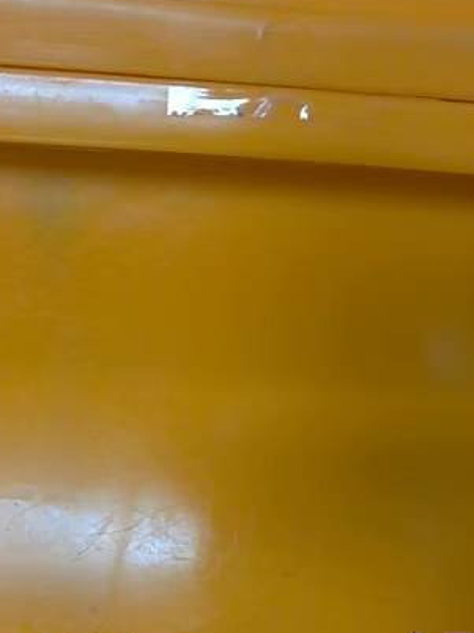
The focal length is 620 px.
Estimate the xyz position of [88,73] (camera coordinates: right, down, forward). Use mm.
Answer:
(-32, -52, 139)

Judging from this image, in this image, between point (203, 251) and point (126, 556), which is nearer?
point (203, 251)

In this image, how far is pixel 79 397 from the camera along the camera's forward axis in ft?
0.756

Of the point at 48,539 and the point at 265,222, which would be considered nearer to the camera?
the point at 265,222

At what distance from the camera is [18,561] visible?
25.3 cm

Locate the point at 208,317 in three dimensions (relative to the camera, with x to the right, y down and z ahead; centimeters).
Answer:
(-1.0, 0.1, 22.1)

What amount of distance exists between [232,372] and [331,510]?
7.3 centimetres

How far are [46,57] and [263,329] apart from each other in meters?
0.114

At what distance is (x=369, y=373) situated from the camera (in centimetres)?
22.6

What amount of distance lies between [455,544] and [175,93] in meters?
0.209

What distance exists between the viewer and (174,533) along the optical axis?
24.8 cm

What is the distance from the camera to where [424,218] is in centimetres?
20.9

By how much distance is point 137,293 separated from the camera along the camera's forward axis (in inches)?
8.60

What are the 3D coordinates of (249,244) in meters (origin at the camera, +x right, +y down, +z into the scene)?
(0.005, -0.024, 0.213)

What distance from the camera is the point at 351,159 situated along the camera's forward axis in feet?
0.469

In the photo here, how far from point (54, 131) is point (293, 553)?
187mm

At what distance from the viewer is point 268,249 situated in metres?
0.213

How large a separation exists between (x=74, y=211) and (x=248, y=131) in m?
0.089

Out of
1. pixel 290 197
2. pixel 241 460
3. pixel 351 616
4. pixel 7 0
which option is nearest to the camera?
pixel 7 0

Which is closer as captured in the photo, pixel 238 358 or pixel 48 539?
pixel 238 358

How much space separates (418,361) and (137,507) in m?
0.124

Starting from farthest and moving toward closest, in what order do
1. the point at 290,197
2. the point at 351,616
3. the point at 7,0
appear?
1. the point at 351,616
2. the point at 290,197
3. the point at 7,0

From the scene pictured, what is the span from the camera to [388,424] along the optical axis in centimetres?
23.2
